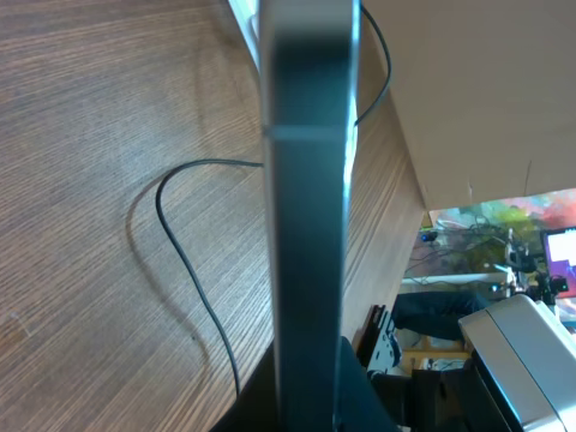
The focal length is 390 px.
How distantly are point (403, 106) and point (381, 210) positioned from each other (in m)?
0.249

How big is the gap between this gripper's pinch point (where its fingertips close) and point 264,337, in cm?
33.1

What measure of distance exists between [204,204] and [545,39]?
63.7cm

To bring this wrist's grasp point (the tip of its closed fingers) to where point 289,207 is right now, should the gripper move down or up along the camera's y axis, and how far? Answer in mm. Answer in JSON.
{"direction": "up", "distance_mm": 35}

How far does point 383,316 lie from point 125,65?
0.493 m

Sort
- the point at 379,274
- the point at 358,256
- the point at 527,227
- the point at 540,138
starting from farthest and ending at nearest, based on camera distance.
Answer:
the point at 527,227 → the point at 540,138 → the point at 379,274 → the point at 358,256

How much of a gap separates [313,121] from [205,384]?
0.348 metres

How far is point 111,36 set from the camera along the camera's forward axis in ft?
1.023

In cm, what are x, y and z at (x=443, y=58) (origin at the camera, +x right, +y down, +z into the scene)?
(29.0, -29.4, 70.6)

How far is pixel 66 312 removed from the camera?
0.862 ft

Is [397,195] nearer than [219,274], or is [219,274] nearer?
[219,274]

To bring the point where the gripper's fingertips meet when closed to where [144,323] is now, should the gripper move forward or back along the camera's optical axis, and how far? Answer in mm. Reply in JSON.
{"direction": "forward", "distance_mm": 210}

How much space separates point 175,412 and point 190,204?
0.172m

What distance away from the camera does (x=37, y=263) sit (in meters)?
0.253

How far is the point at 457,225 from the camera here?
7.490 ft

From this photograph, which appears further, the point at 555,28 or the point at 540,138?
the point at 540,138

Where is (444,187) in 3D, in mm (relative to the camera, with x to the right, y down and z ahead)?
(354, -63, 857)

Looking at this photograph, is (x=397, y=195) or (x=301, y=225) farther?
(x=397, y=195)

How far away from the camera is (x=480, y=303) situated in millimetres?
1651

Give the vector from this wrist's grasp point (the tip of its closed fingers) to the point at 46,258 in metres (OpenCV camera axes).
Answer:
(-0.159, -0.007, 0.162)

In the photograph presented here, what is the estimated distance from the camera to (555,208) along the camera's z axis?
201.0cm

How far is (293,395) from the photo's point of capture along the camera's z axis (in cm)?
6.0

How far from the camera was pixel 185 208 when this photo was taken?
1.145ft

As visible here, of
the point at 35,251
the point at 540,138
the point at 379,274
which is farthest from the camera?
the point at 540,138

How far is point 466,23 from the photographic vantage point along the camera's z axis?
2.157 ft

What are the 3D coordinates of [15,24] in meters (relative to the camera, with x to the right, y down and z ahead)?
(-0.175, -0.123, 0.260)

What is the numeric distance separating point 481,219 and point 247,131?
2.146m
